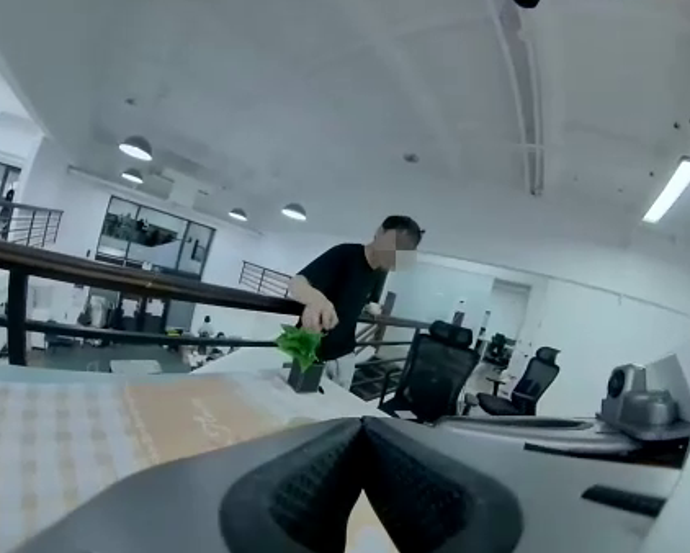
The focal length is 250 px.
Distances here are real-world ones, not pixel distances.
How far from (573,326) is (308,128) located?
5.00 m

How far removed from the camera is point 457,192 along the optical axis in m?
3.82

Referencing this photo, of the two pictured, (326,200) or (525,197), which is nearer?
(525,197)

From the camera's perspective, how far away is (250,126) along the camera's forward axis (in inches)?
144.82

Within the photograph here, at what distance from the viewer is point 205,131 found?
12.511ft

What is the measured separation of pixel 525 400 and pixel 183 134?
6.43 m

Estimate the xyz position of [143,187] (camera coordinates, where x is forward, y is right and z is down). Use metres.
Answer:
(4.581, -4.484, -2.039)

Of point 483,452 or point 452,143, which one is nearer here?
point 483,452

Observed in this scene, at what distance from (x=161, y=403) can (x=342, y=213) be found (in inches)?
180.04

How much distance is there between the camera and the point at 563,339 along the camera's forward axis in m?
2.83

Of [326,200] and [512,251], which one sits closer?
[512,251]

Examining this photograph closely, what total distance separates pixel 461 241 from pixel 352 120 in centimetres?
245.1

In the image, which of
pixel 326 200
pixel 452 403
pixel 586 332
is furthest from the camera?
pixel 326 200

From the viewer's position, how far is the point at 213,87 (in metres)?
2.84

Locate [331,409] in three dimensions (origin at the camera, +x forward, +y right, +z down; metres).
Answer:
(0.754, -0.050, 0.441)

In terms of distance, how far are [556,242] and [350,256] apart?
351.4cm

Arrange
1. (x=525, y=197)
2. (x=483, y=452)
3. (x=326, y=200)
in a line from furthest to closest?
(x=326, y=200) → (x=525, y=197) → (x=483, y=452)

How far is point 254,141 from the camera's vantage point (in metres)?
4.08

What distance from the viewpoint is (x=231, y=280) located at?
20.013 feet

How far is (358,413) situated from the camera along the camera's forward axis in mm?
779

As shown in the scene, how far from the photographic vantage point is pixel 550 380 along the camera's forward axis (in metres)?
1.88

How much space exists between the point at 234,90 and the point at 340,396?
3.99 meters

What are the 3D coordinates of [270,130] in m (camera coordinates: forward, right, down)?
(3.743, -1.233, -2.418)
